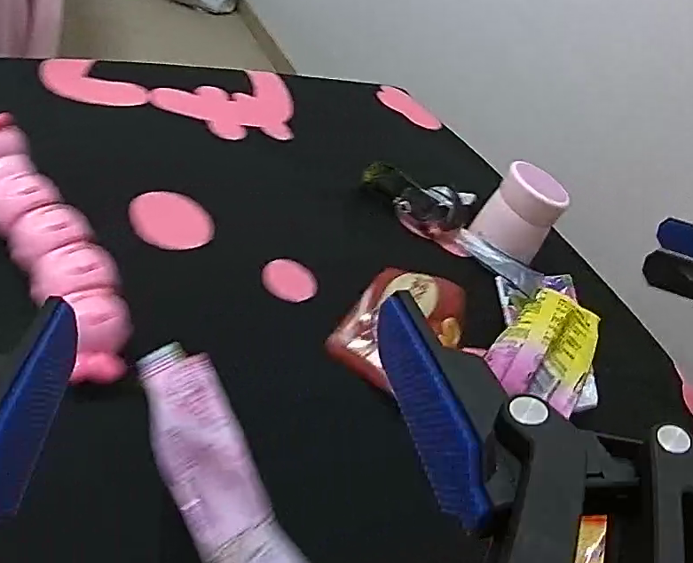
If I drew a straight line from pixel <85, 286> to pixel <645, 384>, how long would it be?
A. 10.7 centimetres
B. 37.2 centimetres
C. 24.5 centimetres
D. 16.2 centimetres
B. 37.2 centimetres
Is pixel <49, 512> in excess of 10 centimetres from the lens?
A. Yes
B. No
A. Yes
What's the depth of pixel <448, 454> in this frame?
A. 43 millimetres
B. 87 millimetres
B. 87 millimetres
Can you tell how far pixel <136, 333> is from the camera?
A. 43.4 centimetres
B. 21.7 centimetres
B. 21.7 centimetres
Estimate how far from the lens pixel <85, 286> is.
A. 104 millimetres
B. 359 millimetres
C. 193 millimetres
C. 193 millimetres
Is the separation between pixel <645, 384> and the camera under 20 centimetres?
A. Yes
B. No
B. No
